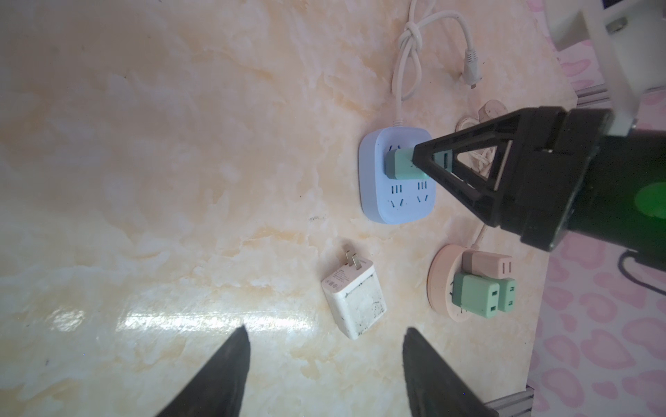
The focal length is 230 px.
<question>I need to know whether the white plug near column 352, row 290 is less than 0.19 meters from the hand's fingertips. Answer yes or no.</question>
<answer>yes</answer>
<question>I need to know whether the pale blue rounded-square power strip is less than 0.1 meters from the hand's fingertips. Answer yes or no.</question>
<answer>no</answer>
<question>I need to know whether the teal plug near column 475, row 296 is less than 0.4 meters from the hand's fingertips. Answer yes or no.</question>
<answer>yes</answer>
